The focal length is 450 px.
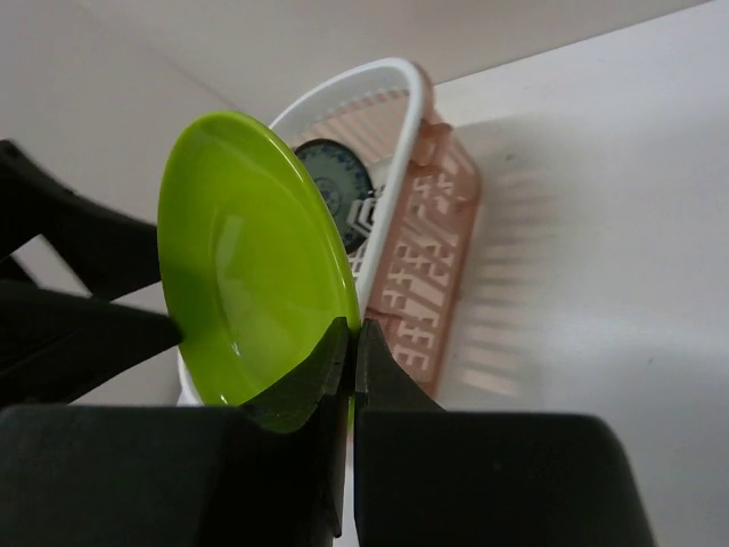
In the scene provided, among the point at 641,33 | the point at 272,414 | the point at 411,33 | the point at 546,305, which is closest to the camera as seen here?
the point at 272,414

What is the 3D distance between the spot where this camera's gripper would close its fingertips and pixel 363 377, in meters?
0.057

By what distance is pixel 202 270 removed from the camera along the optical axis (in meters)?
0.229

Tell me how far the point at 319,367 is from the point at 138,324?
0.118m

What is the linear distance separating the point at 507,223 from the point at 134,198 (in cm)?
64.9

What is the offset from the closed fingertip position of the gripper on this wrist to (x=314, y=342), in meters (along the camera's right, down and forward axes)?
(-0.018, 0.010, 0.032)

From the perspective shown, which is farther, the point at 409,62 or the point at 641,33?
the point at 641,33

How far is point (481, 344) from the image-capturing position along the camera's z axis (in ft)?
1.488

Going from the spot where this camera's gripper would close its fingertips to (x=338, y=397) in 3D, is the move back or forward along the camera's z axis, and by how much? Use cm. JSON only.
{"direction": "back", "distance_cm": 6.7}

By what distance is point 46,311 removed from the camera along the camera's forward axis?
168 millimetres

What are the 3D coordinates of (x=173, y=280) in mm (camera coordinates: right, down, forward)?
(-105, 6, 233)

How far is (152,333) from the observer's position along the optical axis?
0.185m

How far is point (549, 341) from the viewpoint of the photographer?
0.408 meters

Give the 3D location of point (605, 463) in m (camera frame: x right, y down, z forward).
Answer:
(0.016, 0.014, 0.031)

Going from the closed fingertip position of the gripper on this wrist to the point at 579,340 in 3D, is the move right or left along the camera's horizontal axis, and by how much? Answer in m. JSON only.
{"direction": "right", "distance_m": 0.186}

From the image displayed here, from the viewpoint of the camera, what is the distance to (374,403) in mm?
78

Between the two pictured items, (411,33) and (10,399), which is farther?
(411,33)

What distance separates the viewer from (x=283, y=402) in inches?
3.06

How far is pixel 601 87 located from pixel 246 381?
0.464 m

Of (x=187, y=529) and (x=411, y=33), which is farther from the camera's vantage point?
(x=411, y=33)

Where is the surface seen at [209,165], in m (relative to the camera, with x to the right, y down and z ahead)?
(-0.073, -0.046, 0.196)

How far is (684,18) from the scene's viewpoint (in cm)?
43.3

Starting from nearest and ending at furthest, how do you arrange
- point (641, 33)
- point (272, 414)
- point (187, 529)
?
point (187, 529)
point (272, 414)
point (641, 33)

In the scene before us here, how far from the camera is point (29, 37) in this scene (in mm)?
671

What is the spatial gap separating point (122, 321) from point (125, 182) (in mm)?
705

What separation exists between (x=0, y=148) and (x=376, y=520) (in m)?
0.285

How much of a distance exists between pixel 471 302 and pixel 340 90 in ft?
0.944
